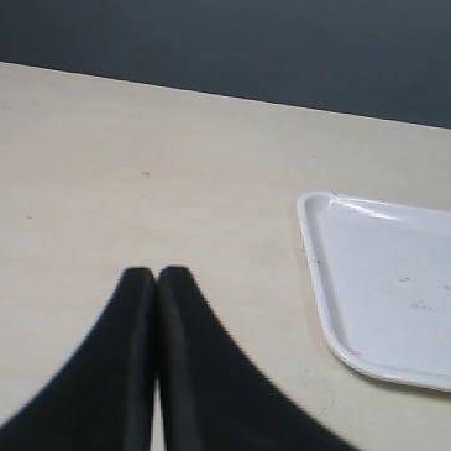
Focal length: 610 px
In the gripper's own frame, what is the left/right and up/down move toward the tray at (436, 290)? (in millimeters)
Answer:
Shift 206 millimeters to the right and 177 millimeters down.
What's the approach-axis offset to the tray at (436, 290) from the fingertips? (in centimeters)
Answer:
Roughly 27.8 centimeters ahead of the tips.
